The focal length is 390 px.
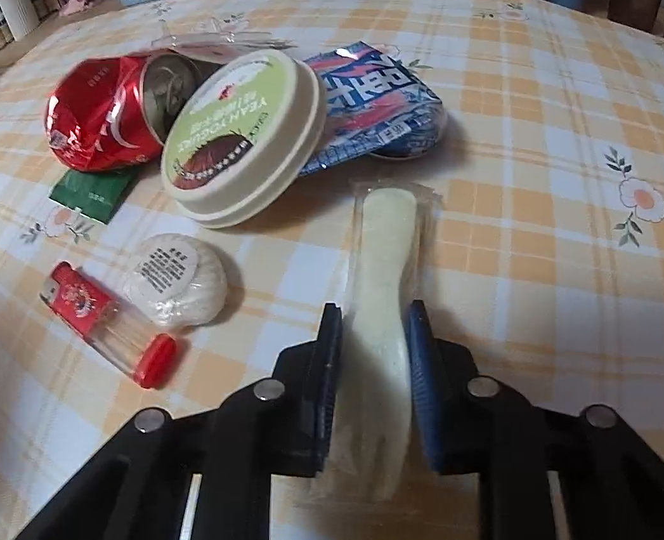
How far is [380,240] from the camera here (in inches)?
5.65

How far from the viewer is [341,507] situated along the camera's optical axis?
105 millimetres

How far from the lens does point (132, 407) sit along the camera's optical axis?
130 mm

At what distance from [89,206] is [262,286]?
120 mm

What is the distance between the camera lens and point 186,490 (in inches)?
2.80

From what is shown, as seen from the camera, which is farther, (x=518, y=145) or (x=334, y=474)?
(x=518, y=145)

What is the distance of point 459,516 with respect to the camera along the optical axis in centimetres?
9.9

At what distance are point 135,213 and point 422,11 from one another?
0.284 m

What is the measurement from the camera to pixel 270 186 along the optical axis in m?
0.143

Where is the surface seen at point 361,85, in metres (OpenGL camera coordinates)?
(0.014, 0.090, -0.177)

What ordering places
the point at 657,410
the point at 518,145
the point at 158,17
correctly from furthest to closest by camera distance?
the point at 158,17 → the point at 518,145 → the point at 657,410

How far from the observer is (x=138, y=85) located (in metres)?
0.161

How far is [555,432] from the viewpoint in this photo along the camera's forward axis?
6.8cm

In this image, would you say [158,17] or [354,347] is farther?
[158,17]

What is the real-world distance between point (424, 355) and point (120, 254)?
148 millimetres

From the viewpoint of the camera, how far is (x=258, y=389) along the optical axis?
8.2cm

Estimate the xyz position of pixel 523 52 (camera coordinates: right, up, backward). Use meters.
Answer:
(0.140, 0.158, -0.230)

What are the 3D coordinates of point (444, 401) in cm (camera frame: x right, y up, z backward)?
(2.4, -2.9, -7.9)

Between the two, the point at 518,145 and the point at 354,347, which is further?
the point at 518,145

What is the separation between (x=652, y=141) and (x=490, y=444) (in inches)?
8.74

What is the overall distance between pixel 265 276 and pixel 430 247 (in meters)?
0.066

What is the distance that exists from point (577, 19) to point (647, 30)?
0.520 ft

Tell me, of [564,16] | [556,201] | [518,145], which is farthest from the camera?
[564,16]
